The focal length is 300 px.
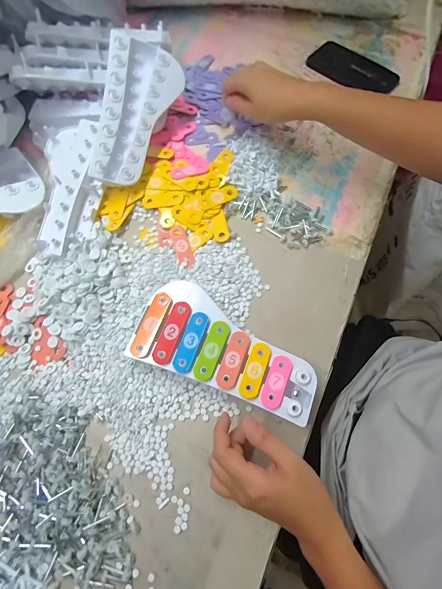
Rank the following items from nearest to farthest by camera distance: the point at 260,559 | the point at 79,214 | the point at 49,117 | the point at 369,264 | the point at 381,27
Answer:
1. the point at 260,559
2. the point at 79,214
3. the point at 49,117
4. the point at 381,27
5. the point at 369,264

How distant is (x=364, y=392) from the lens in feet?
1.37

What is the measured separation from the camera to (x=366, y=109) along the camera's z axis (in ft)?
1.23

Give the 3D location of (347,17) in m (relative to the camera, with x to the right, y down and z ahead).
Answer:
(0.263, -0.578, 0.632)

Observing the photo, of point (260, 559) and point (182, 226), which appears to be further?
point (182, 226)

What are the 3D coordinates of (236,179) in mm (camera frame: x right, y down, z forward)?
(25, -181, 475)

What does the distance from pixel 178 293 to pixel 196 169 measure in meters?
0.21

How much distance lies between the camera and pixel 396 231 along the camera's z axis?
73.0 centimetres

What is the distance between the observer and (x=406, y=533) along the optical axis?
28.2 centimetres

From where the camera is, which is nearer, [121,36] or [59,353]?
[59,353]

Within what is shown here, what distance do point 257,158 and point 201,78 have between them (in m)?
0.22

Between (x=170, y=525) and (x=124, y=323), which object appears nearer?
(x=170, y=525)

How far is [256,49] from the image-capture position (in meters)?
0.60

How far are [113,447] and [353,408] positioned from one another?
312 millimetres

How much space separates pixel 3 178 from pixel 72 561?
0.52 m

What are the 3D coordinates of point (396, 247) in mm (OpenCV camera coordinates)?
(422, -114, 729)

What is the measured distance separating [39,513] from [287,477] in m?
0.27

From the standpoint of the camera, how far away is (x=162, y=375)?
0.39 m

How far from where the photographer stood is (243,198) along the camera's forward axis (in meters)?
0.47

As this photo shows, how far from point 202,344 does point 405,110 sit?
367 mm

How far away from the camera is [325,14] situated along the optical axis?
0.63 meters

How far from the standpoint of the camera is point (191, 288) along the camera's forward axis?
1.305 ft

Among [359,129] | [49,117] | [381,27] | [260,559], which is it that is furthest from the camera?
[381,27]
